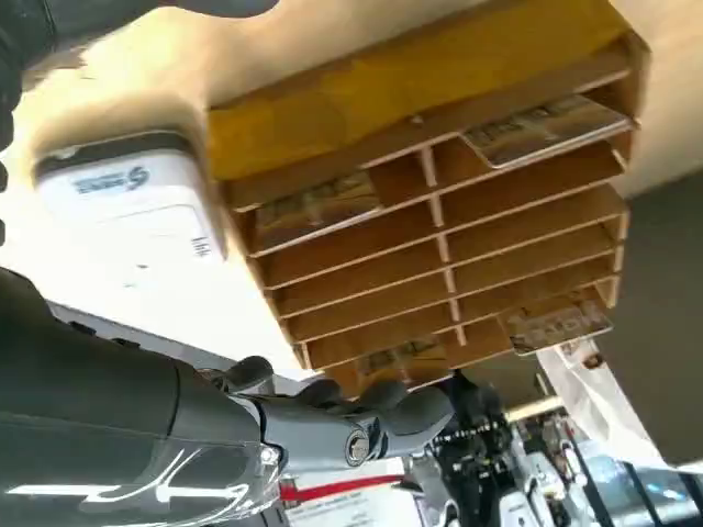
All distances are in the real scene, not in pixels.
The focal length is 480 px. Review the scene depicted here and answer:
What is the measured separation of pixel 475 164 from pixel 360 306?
4.19 inches

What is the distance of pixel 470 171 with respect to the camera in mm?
235

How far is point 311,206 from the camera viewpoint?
219 millimetres

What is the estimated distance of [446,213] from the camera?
25.7 centimetres

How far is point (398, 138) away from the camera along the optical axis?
0.229 meters

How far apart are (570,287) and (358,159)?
16.0 cm

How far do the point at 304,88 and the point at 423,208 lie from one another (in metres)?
0.090

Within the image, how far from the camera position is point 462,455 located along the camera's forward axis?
6.805 feet

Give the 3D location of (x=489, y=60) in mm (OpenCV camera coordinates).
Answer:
(68, -100, 239)

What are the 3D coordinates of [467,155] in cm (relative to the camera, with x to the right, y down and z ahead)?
(5.7, -5.3, 23.9)

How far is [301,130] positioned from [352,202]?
0.173ft

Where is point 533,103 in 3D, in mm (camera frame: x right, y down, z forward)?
(84, -74, 226)

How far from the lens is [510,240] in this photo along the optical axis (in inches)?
10.58

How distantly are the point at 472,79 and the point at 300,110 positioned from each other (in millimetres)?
87

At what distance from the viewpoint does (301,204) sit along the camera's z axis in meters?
0.221

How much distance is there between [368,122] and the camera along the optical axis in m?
0.237

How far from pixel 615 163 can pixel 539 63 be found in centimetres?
6.6

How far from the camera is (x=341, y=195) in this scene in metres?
0.221
